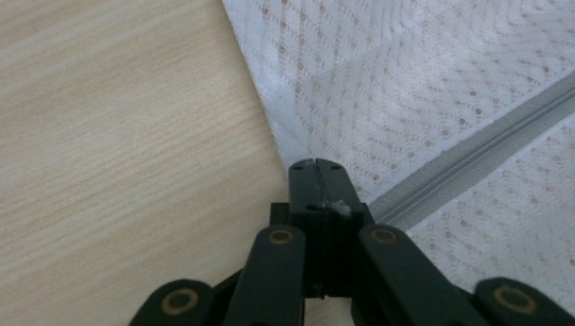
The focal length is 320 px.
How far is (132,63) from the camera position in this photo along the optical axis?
110 millimetres

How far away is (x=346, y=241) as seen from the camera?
0.250 feet

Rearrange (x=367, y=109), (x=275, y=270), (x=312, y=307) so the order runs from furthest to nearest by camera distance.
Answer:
(x=367, y=109) > (x=312, y=307) > (x=275, y=270)

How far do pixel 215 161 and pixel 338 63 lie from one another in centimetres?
5.9

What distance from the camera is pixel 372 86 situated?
0.122 metres

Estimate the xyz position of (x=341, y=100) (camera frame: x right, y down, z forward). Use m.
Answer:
(0.020, -0.024, 0.119)

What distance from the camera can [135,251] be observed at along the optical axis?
0.348 ft

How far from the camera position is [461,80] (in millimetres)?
128

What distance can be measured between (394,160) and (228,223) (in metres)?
0.066

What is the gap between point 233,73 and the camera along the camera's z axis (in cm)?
11.5

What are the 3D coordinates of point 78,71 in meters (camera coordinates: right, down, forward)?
(-0.072, -0.031, 0.108)

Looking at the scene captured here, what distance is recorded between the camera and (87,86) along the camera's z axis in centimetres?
10.8

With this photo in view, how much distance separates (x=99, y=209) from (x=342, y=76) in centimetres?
9.8

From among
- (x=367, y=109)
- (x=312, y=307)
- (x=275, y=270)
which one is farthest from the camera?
(x=367, y=109)

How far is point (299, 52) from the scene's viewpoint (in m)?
0.118

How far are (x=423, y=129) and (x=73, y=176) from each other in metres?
0.128

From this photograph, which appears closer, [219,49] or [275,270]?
[275,270]

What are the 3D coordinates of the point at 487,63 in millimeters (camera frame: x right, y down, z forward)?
(84, -42, 130)

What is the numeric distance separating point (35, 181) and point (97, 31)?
0.055 metres

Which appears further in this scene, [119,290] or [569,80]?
[569,80]

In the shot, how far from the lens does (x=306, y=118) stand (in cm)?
11.7

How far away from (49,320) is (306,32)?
132mm

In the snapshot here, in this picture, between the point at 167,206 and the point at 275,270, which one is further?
the point at 167,206
